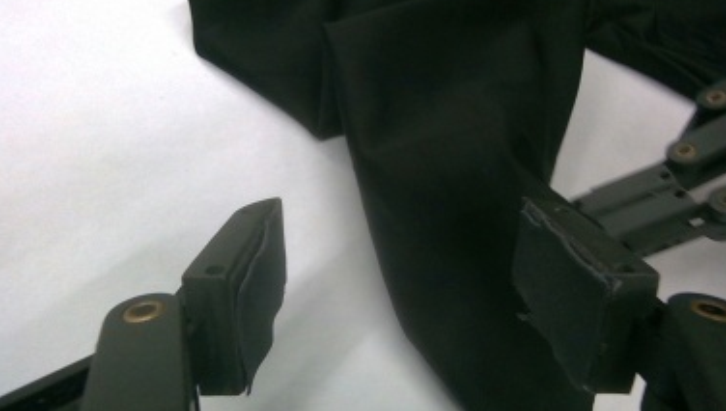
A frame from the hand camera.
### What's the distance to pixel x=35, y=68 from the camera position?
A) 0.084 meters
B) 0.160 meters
B)

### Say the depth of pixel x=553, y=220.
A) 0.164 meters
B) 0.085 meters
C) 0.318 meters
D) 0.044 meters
B)

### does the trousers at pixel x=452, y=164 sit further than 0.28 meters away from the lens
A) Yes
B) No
B)

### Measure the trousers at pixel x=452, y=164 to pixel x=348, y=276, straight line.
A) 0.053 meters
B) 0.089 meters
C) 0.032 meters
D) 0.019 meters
A)

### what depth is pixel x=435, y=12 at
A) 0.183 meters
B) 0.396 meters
A)

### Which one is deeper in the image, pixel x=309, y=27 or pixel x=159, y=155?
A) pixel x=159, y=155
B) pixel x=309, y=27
B)

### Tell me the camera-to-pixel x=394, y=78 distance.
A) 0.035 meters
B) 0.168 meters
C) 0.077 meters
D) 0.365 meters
B)

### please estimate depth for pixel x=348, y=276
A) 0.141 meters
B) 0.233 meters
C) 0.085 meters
A)

